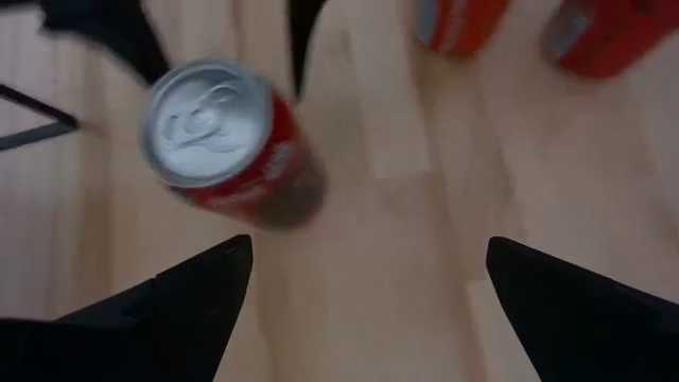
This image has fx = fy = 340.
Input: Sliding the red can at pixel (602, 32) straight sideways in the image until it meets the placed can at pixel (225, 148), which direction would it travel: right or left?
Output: left
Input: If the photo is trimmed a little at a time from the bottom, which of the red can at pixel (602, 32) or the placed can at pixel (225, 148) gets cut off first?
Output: the placed can
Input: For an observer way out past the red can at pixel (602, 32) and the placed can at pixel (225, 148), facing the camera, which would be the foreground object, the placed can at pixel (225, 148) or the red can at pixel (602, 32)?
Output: the red can
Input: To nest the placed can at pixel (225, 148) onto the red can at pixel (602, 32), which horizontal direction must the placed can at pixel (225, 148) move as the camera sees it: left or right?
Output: right
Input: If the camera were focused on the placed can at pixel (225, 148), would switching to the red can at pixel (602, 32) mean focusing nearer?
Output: no
